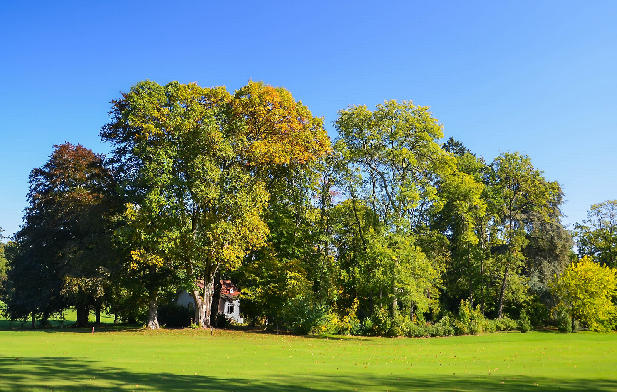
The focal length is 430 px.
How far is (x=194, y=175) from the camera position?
27.5 m

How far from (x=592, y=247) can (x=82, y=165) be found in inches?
1484

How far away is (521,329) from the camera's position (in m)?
30.5

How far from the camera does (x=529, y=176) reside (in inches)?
1362

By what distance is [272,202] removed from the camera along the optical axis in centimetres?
3365

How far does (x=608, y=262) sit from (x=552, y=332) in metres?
6.19

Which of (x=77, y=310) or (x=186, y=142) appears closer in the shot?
(x=186, y=142)

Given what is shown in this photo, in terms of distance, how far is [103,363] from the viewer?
13437 millimetres

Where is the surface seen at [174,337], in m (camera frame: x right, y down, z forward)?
(-7.76, 8.16, 25.02)

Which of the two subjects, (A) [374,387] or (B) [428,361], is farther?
(B) [428,361]

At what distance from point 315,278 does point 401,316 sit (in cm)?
668

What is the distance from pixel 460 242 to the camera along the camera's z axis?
36977mm

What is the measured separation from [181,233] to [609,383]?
77.0ft

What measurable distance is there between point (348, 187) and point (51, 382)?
78.7 ft

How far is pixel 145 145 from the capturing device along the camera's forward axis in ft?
92.1

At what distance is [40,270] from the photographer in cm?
3361

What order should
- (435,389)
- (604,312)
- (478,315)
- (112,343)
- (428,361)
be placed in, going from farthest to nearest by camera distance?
1. (478,315)
2. (604,312)
3. (112,343)
4. (428,361)
5. (435,389)

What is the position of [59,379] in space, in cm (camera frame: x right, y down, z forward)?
(-600, 443, 1047)

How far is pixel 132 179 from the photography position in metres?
28.9

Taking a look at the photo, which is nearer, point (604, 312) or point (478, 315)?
point (604, 312)

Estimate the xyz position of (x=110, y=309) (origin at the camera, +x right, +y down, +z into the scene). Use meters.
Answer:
(-15.75, 9.02, 34.53)

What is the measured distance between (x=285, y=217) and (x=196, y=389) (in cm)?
2432

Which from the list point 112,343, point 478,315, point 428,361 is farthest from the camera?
point 478,315
